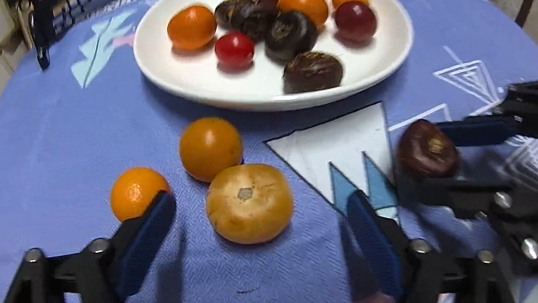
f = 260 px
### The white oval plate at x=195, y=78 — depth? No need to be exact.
Approximately 20 centimeters.

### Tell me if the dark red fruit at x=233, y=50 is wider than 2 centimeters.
Yes.

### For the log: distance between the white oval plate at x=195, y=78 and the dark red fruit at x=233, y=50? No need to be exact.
Approximately 4 centimeters.

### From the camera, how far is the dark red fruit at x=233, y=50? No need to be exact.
Approximately 18 centimeters.

